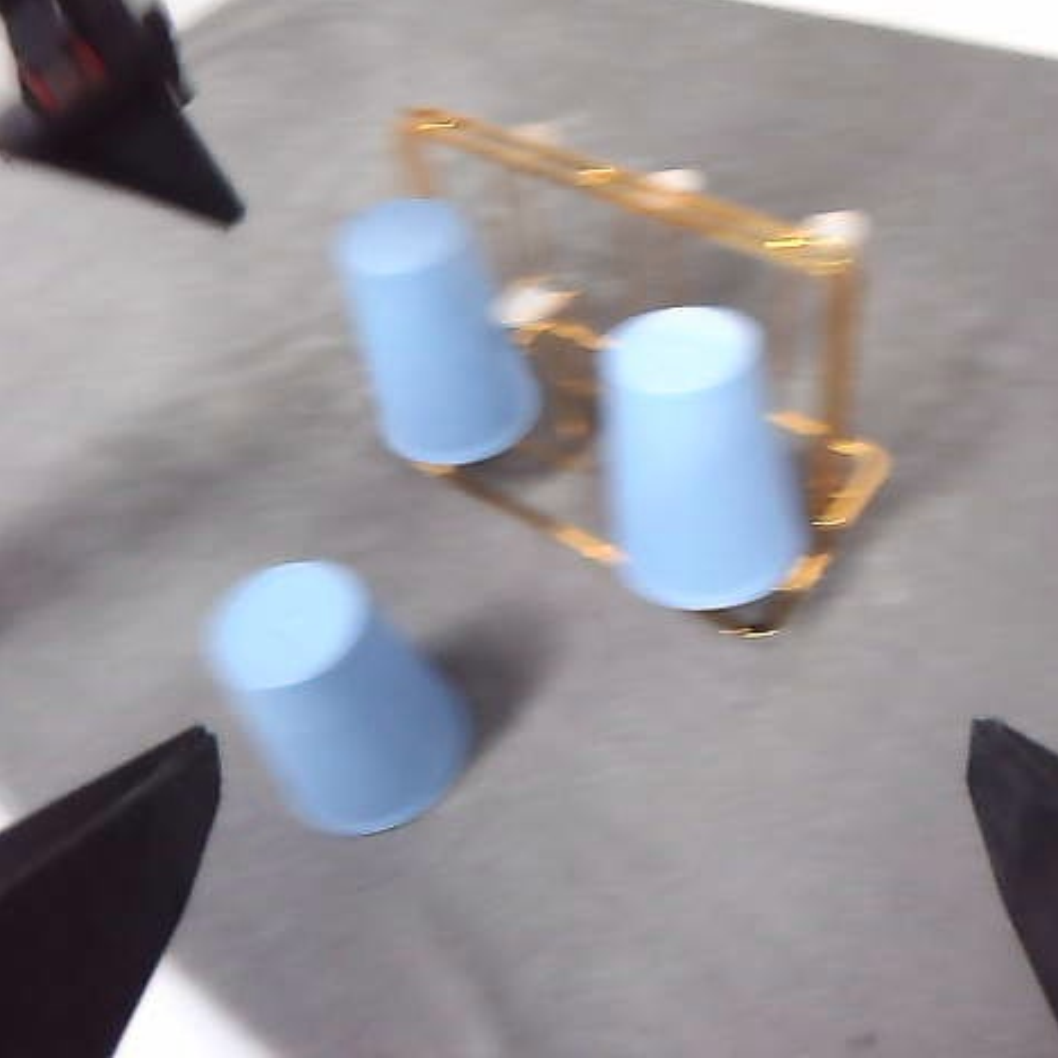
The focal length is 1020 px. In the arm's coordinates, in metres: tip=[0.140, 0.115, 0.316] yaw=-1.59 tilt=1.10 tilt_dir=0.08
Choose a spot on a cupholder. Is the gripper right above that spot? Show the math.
Cupholder: at (824, 256)
Going straight down, the gripper lands: below the image
Gap right in the image ≈ 0.062 m
Gap up in the image ≈ 0.260 m
Image right, in the arm's axes = (cos(yaw), sin(yaw)) = (cos(-1.59), sin(-1.59)) = (-0.019, -1.000)
Image up, in the arm's axes = (-sin(yaw), cos(yaw)) = (1.000, -0.019)
Move = gap right × image right + gap up × image up = 0.062 × (-0.019, -1.000) + 0.260 × (1.000, -0.019) = (0.259, -0.067) m
Goal = tip + move = (0.140, 0.115) + (0.259, -0.067) = (0.399, 0.048) m
Distance to move = √(0.259² + (-0.067)²) = 0.268 m
Lined up (within 0.02 m)? 0.268 ≥ 0.02, so no
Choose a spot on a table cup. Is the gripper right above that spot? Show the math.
Table cup: at (340, 697)
Going straight down, the gripper lands: below the image
Gap right in the image ≈ -0.133 m
Gap up in the image ≈ 0.139 m
Image right, in the arm's axes = (cos(yaw), sin(yaw)) = (cos(-1.59), sin(-1.59)) = (-0.019, -1.000)
Image up, in the arm's axes = (-sin(yaw), cos(yaw)) = (1.000, -0.019)
Move = gap right × image right + gap up × image up = -0.133 × (-0.019, -1.000) + 0.139 × (1.000, -0.019) = (0.142, 0.130) m
Goal = tip + move = (0.140, 0.115) + (0.142, 0.130) = (0.282, 0.245) m
Distance to move = √(0.142² + 0.130²) = 0.193 m
Lined up (within 0.02 m)? 0.193 ≥ 0.02, so no
